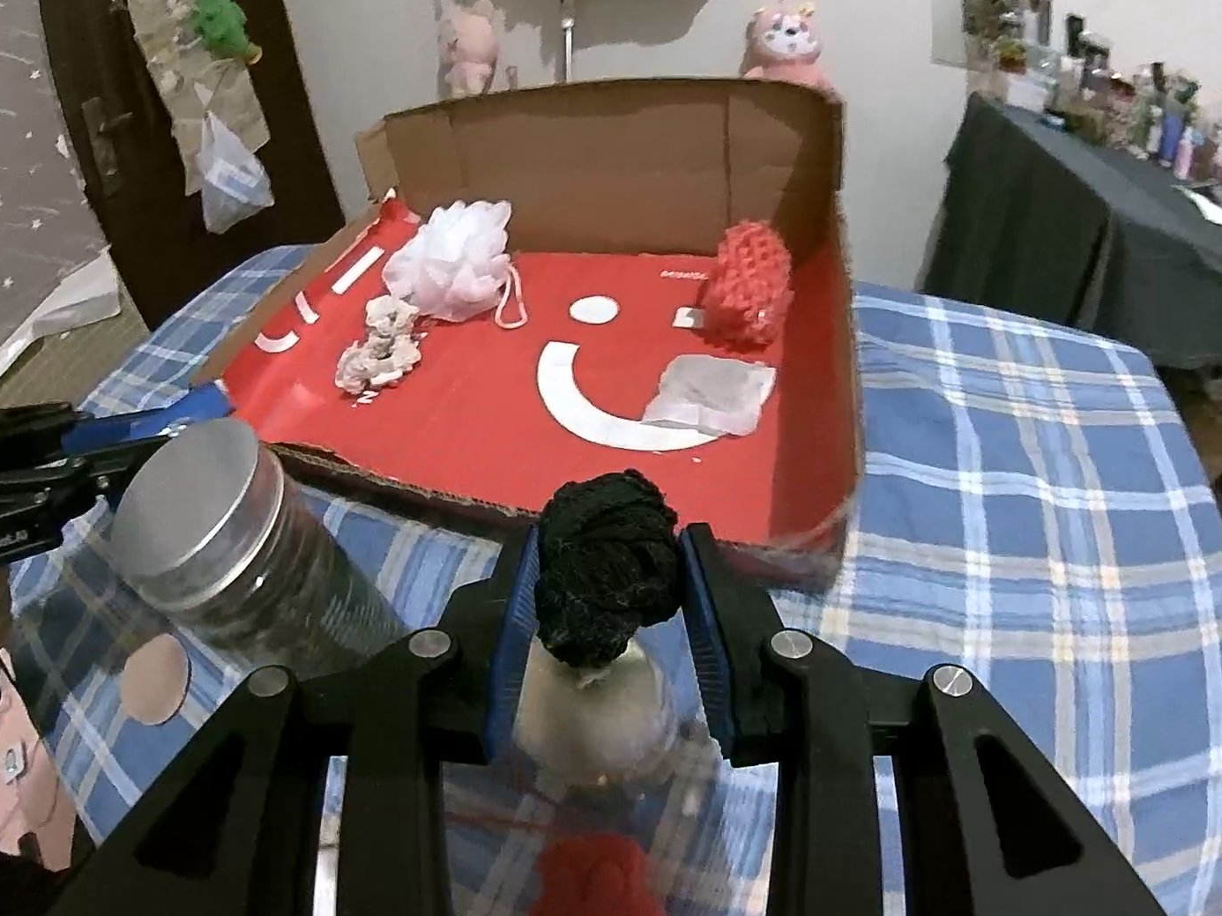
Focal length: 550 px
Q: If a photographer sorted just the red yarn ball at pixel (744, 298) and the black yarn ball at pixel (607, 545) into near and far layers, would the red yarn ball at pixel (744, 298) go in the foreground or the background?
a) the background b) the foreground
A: a)
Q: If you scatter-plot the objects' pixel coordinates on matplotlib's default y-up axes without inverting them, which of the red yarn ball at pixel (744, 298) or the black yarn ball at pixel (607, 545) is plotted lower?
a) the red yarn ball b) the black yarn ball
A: a)
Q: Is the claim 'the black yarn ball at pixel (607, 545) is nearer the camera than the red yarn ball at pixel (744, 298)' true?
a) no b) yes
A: b)
